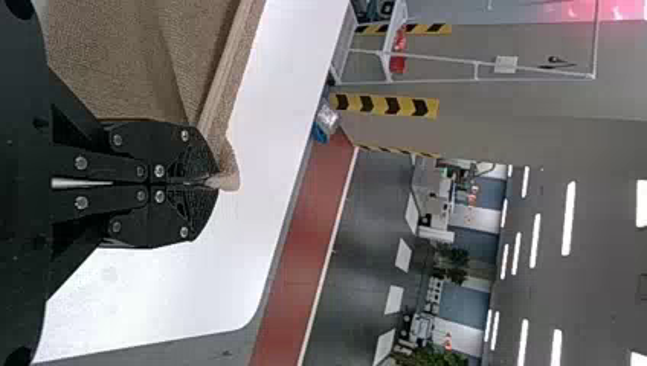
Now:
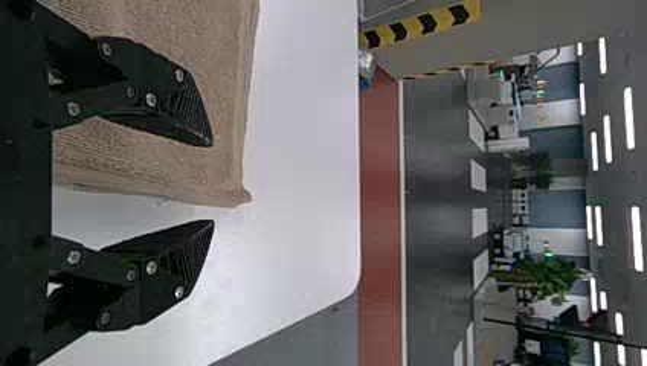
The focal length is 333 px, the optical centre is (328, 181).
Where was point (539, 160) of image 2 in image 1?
[459, 256]
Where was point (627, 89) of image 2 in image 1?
[538, 215]
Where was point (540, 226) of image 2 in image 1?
[447, 318]
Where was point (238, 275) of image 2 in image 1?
[128, 271]
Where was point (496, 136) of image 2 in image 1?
[428, 223]
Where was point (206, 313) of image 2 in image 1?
[77, 301]
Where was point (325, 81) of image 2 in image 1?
[279, 119]
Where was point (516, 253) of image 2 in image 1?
[419, 340]
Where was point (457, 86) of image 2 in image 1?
[405, 168]
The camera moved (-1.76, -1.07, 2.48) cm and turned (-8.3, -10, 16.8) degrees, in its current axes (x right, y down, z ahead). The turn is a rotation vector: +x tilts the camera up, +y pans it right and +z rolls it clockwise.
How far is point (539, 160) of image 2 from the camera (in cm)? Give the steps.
Match in image 1: (459, 256)
Lens distortion: small
Corrected for the turn = (459, 256) rotated by (8.3, 10, -16.8) degrees = (539, 159)
Shift in y = 159 - 160 = -1 px, too small to triangulate
Depth ≈ 1204.0 cm
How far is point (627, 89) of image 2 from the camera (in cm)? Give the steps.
Match in image 1: (538, 215)
Lens distortion: small
Corrected for the turn = (538, 215) rotated by (8.3, 10, -16.8) degrees = (626, 88)
Shift in x = 626 - 627 = -1 px, too small to triangulate
Depth ≈ 658.6 cm
